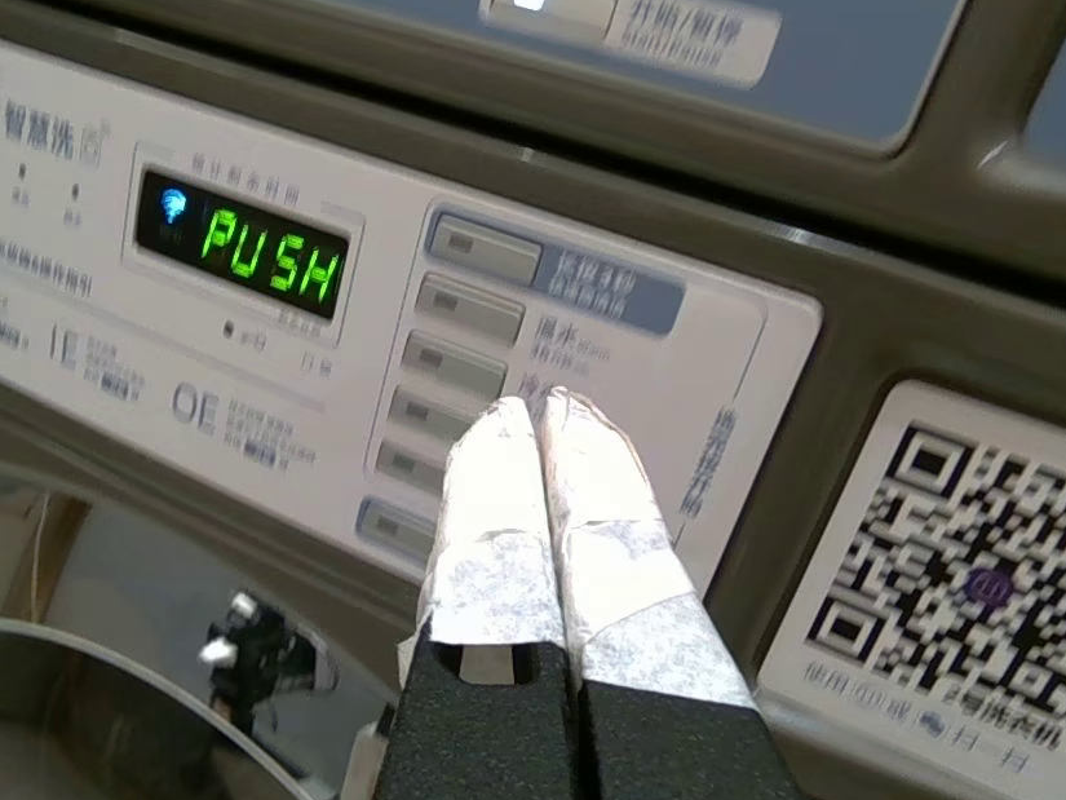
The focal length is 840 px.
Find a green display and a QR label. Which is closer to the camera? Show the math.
Green display: pixel (273, 257), depth ≈ 23.2 cm
QR label: pixel (996, 595), depth ≈ 19.2 cm
Depths: 19.2 < 23.2
Closer to the camera: QR label
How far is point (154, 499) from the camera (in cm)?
27.6
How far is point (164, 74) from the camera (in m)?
0.231
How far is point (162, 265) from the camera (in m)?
0.247
